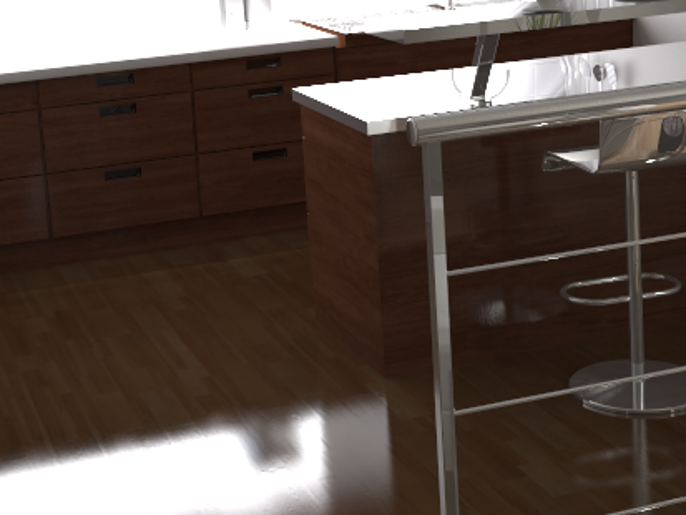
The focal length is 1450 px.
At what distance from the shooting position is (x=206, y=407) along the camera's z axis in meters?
4.33

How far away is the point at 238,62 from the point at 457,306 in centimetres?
178

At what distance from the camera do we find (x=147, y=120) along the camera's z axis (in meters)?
5.75

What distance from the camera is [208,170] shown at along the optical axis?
5.89 metres

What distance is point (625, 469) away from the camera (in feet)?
12.5

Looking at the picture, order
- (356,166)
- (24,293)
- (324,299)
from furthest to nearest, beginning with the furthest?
1. (24,293)
2. (324,299)
3. (356,166)

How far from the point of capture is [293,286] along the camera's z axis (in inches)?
212

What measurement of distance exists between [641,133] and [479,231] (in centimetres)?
74

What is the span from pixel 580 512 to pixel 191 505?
0.94 meters

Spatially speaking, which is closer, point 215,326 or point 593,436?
point 593,436

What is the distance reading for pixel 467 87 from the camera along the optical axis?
443 centimetres

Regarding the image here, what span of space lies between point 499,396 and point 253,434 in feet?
2.37

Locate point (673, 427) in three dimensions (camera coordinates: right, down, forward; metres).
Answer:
(0.88, 0.44, 4.05)

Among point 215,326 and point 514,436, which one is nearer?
point 514,436

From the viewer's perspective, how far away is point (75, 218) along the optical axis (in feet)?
18.9

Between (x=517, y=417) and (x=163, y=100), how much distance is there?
2253mm

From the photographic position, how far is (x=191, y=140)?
584 cm

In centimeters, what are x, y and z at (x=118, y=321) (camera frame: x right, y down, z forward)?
(-78, 22, 511)

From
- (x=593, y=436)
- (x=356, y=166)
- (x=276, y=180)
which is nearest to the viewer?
(x=593, y=436)

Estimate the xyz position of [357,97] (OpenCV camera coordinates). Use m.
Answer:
(0.05, -0.51, 4.62)

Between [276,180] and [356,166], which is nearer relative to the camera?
[356,166]

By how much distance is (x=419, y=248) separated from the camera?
441 centimetres

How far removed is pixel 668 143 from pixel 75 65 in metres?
2.55
